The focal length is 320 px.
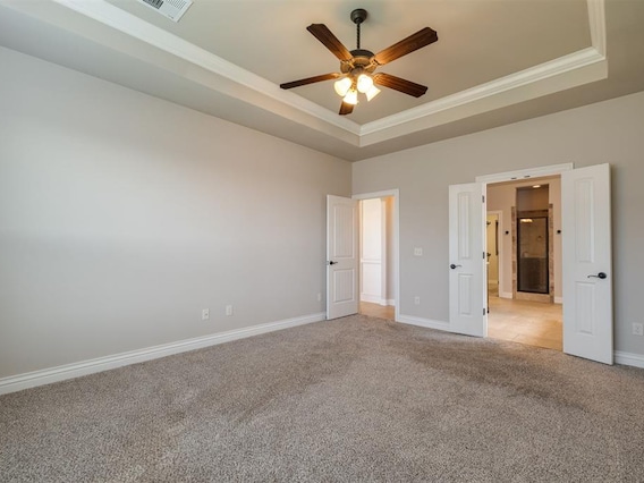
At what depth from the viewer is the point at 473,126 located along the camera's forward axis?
4247 mm

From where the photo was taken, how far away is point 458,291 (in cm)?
456

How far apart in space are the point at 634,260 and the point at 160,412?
4701 mm

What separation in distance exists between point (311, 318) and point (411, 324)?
1.58 metres

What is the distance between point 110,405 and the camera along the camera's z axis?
2.36 meters

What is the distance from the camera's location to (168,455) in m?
1.81

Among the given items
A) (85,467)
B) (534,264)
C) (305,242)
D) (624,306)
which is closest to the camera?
(85,467)

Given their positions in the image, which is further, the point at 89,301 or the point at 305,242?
the point at 305,242

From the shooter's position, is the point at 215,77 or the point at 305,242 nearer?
the point at 215,77

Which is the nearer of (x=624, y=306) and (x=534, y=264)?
(x=624, y=306)

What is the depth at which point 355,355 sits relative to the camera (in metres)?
3.56

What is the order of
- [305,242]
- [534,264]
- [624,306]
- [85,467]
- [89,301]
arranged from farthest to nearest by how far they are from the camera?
[534,264], [305,242], [624,306], [89,301], [85,467]

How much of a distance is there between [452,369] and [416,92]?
8.67 ft

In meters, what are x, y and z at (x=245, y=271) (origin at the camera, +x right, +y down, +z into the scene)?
(-1.03, 0.40, 4.21)

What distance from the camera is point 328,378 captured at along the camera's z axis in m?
2.92

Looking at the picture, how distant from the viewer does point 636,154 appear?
3418mm

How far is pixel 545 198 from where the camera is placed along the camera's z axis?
7390 millimetres

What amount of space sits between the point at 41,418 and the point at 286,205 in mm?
3463

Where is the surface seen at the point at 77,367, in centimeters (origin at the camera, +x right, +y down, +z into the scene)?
(-228, 118, 286)

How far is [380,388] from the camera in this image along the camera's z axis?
8.96ft

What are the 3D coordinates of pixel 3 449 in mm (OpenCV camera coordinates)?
(-1904, 1244, 1820)

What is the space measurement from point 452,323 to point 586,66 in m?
3.29

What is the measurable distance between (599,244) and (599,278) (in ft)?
1.17
